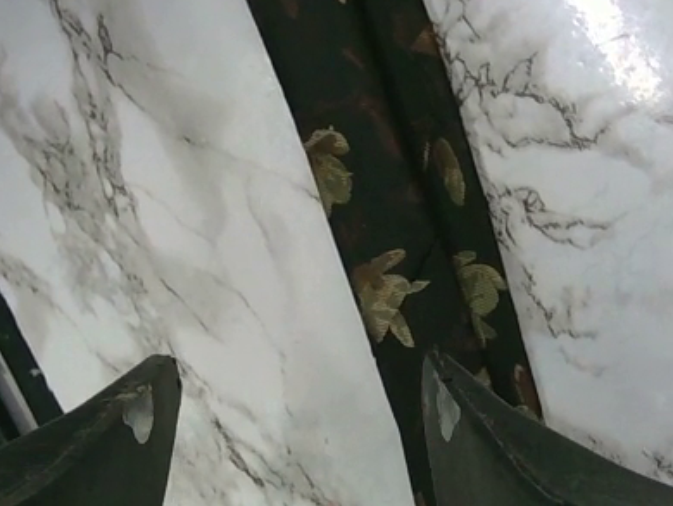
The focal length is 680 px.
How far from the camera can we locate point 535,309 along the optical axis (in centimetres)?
20.3

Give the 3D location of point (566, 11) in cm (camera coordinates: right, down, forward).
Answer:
(6.3, -6.6, 18.9)

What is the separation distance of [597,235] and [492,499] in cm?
12.6

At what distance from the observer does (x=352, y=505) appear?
23.5 cm

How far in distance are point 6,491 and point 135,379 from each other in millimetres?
50

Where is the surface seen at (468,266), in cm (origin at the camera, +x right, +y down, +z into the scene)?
(3.9, 0.4, 20.3)

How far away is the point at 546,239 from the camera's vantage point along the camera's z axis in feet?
0.654

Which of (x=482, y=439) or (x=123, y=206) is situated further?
(x=123, y=206)

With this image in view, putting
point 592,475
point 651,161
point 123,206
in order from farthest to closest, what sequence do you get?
point 123,206 → point 651,161 → point 592,475

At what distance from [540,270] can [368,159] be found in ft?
0.199

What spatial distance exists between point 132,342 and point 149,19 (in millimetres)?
118

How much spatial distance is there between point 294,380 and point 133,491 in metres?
0.127

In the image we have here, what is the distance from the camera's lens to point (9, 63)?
0.847ft

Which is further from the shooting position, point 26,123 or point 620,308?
point 26,123

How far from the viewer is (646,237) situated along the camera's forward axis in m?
0.190

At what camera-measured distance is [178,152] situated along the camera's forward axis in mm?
238

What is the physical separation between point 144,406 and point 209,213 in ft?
0.420

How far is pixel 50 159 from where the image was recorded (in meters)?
0.258

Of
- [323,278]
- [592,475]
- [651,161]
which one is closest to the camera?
[592,475]

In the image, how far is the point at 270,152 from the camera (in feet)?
0.741

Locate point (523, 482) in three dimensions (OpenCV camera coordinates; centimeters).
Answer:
(2.2, 2.7, 7.8)

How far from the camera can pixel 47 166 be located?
25.9 cm

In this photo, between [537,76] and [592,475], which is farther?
[537,76]
